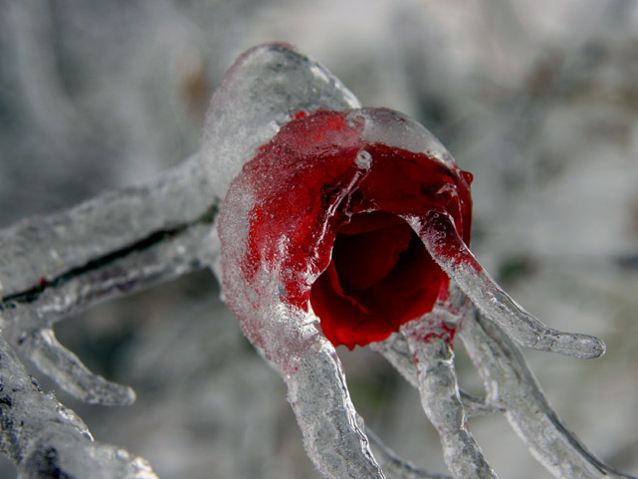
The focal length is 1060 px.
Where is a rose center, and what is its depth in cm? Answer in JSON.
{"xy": [374, 280], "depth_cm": 17.3}
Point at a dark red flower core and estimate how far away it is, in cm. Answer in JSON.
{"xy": [341, 225], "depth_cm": 16.9}
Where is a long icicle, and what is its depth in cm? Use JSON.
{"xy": [461, 438], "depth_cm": 17.7}
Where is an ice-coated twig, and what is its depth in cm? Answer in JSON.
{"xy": [99, 231], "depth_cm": 21.7}
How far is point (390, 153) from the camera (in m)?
0.171
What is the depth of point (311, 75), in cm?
19.6
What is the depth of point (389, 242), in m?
0.174
